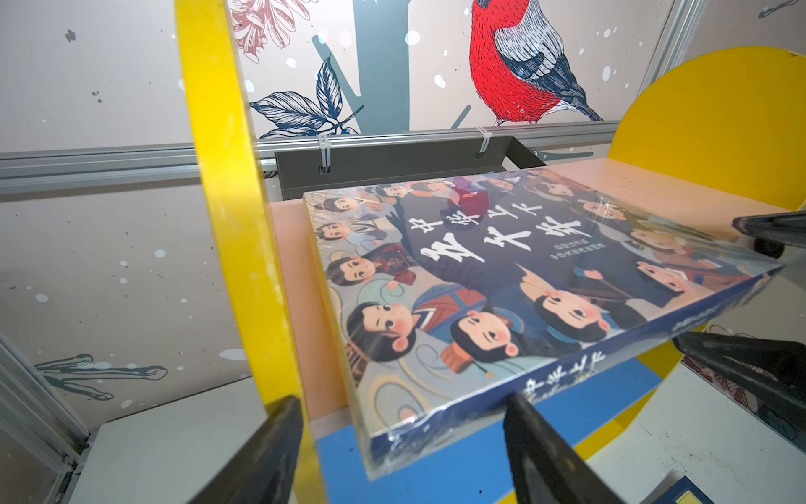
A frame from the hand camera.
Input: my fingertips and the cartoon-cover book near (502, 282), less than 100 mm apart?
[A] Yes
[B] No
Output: A
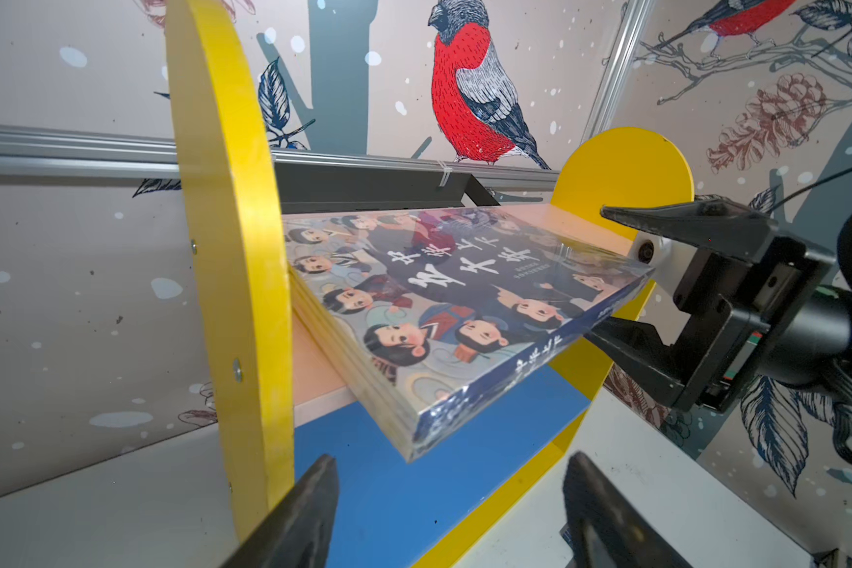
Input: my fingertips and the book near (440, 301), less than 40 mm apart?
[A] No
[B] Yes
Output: A
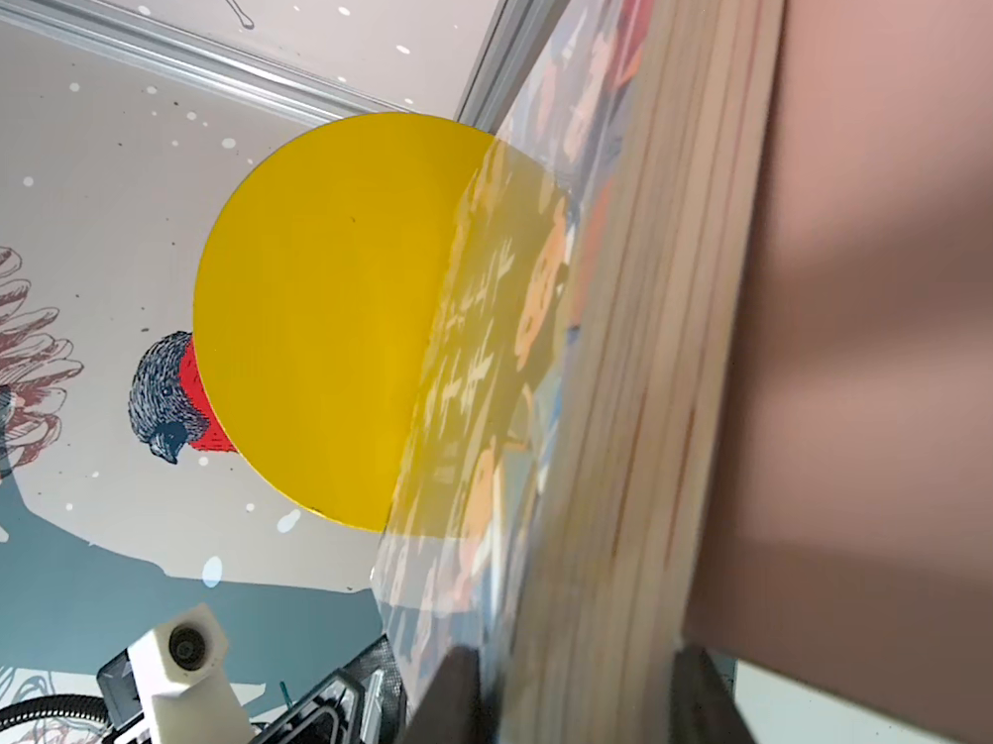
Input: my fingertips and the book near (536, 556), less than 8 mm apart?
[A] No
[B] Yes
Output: A
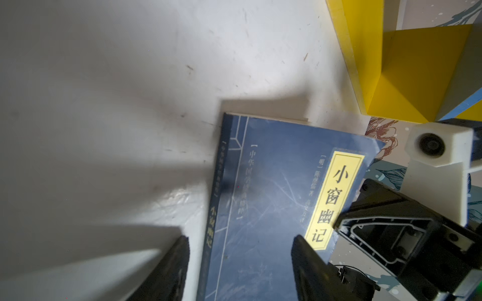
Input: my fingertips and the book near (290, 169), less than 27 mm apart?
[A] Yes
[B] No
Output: B
